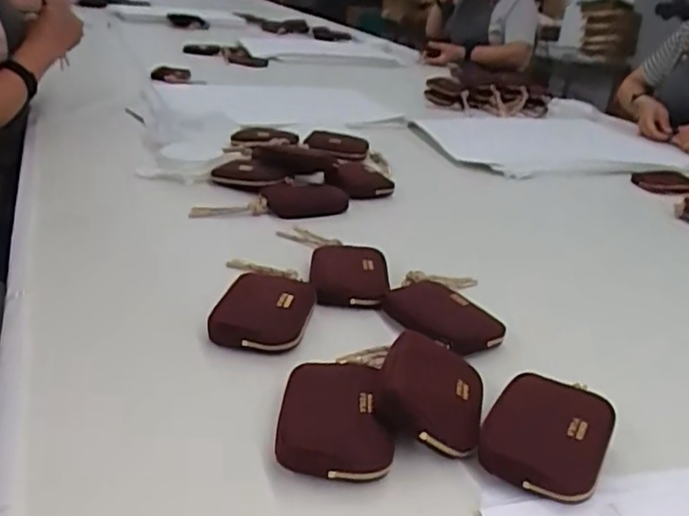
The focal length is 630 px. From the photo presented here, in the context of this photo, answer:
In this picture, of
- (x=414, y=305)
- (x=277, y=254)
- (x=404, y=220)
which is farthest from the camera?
(x=404, y=220)

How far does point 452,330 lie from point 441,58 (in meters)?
1.67

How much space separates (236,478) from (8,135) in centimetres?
71.6

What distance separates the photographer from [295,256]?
2.500 ft

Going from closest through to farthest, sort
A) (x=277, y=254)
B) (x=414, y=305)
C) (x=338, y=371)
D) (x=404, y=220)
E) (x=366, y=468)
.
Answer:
1. (x=366, y=468)
2. (x=338, y=371)
3. (x=414, y=305)
4. (x=277, y=254)
5. (x=404, y=220)

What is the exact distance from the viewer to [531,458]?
0.43 meters

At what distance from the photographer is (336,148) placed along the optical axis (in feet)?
3.32

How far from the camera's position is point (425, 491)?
0.43 m

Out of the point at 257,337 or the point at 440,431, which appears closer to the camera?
the point at 440,431

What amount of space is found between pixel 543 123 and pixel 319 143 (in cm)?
76.6

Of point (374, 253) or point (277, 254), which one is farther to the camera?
point (277, 254)

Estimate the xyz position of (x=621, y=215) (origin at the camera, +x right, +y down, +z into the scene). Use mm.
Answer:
(447, -69, 1011)

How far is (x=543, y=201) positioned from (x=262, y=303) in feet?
2.09

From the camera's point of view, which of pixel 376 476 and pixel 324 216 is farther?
pixel 324 216

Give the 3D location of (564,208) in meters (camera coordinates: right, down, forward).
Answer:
(0.365, -0.083, 1.043)

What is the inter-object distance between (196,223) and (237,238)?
0.06 m

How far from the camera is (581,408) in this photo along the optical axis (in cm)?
47.0

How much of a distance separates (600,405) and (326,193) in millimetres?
473

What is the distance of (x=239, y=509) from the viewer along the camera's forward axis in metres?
0.45

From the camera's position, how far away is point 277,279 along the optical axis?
24.25 inches

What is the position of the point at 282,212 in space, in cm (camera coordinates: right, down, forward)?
(-8.0, -5.8, 82.0)

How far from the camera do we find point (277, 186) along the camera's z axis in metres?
0.83

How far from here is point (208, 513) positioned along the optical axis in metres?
0.45
